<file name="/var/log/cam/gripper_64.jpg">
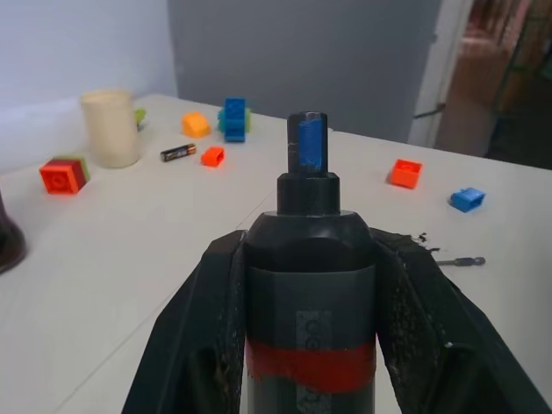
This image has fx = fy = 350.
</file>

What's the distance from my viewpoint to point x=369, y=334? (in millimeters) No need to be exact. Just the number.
84
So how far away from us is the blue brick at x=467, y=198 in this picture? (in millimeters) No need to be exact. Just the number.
367
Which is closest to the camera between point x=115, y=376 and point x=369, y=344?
point x=369, y=344
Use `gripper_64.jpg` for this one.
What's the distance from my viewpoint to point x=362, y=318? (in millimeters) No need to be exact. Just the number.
82
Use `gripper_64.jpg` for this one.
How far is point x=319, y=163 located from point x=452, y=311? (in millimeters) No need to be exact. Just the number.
42
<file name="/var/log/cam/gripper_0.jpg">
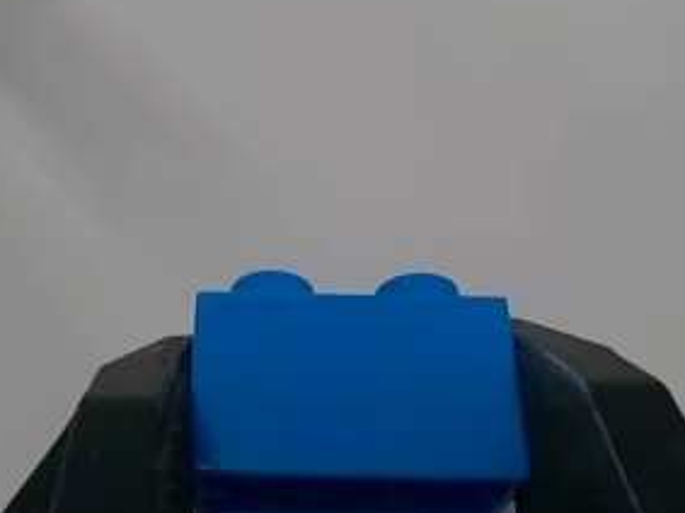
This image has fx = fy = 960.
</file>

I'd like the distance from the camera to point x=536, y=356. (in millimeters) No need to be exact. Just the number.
86
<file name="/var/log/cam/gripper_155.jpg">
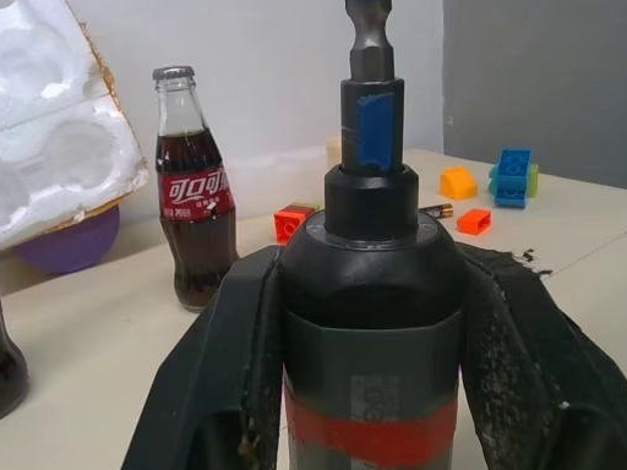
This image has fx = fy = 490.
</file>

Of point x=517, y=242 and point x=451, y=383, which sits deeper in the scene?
point x=517, y=242
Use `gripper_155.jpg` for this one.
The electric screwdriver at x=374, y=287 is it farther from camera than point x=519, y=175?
no
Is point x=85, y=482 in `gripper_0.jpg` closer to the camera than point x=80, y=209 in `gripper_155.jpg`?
yes
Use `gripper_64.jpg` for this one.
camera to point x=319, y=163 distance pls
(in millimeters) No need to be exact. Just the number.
82
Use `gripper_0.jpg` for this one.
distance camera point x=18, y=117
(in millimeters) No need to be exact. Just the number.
132
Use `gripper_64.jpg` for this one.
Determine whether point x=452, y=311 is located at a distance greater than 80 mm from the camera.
no
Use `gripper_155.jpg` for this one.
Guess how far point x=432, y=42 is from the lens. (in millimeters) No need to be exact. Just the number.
777
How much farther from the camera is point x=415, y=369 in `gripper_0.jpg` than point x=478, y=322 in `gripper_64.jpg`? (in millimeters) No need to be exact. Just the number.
25
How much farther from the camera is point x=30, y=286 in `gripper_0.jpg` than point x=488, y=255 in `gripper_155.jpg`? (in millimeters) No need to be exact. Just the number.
29
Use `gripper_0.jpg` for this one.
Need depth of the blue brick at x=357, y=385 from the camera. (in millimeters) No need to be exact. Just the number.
86
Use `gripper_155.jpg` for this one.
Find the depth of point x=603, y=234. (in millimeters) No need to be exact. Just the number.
427
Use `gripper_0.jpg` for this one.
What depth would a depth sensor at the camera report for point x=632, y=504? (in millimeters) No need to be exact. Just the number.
68
